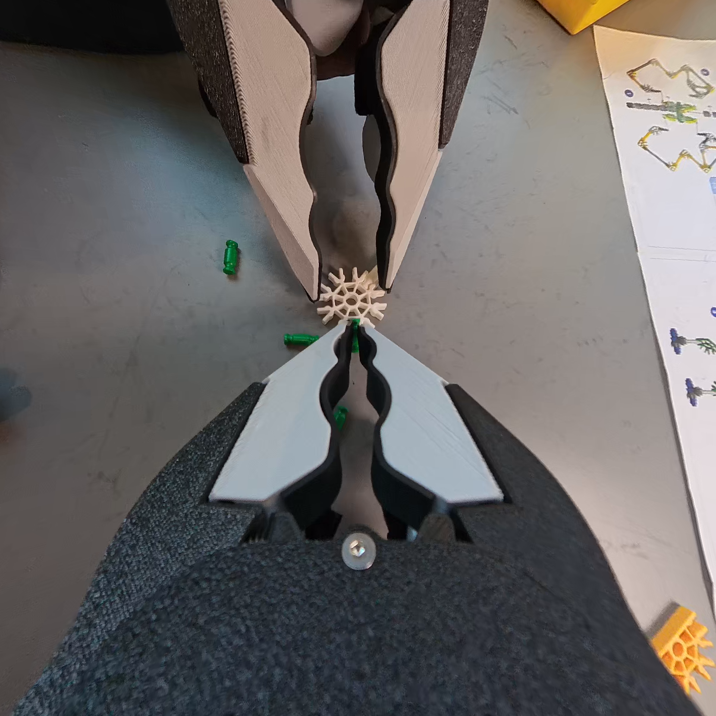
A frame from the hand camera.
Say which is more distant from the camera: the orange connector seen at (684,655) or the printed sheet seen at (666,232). The printed sheet.
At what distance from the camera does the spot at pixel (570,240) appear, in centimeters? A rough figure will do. ~19 cm.
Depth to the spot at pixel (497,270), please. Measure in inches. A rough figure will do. ~7 in.
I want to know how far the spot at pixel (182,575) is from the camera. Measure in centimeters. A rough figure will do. ~5 cm.
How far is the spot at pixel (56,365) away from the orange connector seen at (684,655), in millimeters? ~328 mm.
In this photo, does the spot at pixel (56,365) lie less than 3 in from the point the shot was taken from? No.
